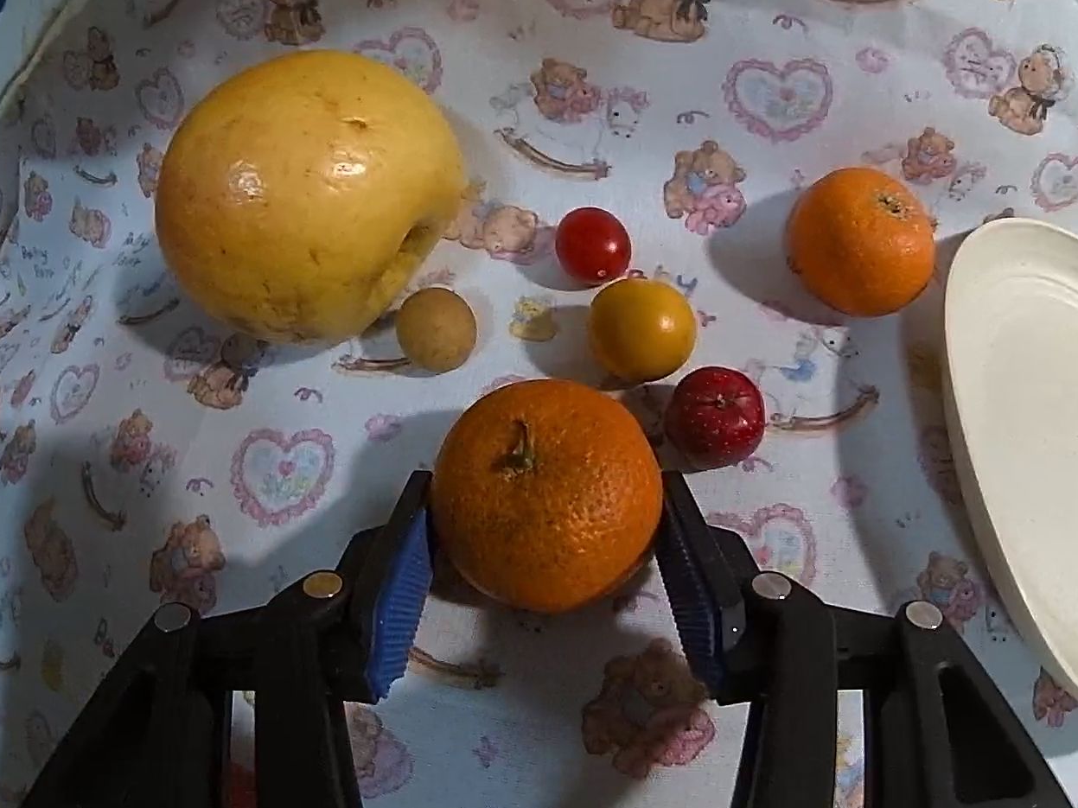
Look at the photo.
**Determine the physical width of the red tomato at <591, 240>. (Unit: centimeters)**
Roughly 2 cm

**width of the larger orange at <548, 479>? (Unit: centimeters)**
Roughly 5 cm

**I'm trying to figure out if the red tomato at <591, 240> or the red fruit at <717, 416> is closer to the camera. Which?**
The red fruit

